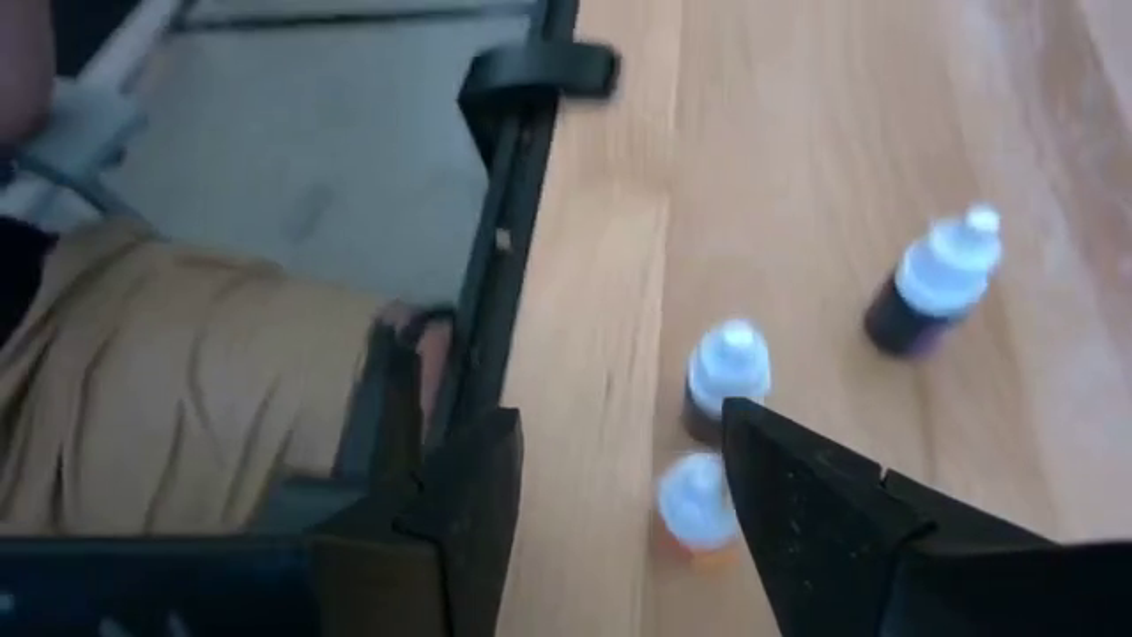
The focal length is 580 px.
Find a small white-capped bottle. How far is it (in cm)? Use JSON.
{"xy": [933, 291], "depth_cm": 12.7}
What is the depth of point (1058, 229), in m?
0.16
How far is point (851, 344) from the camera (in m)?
0.15
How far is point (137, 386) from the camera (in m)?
0.34
